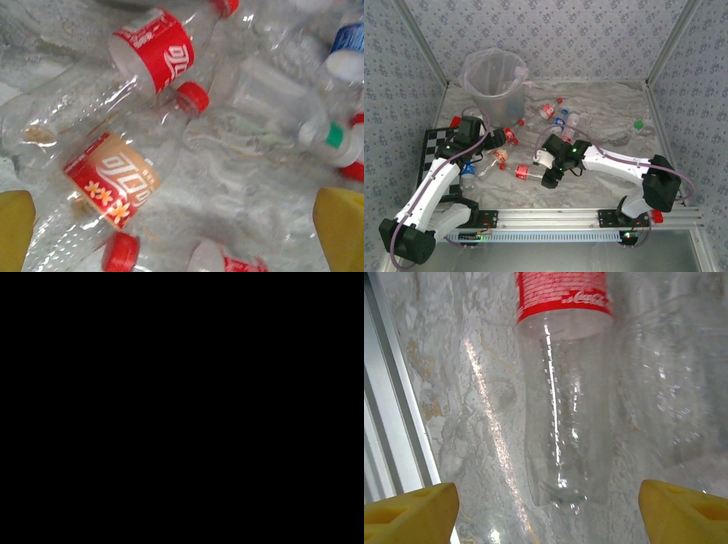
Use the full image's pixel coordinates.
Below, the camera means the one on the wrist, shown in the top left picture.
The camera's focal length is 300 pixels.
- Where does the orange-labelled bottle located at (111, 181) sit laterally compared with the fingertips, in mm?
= left by 41
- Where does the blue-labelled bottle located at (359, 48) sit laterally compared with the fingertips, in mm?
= right by 202
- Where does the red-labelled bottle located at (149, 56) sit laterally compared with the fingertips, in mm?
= left by 17
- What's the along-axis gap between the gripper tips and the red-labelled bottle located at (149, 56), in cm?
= 15.0
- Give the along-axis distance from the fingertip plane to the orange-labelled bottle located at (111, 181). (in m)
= 0.088
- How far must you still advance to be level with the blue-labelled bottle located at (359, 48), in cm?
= 24.3
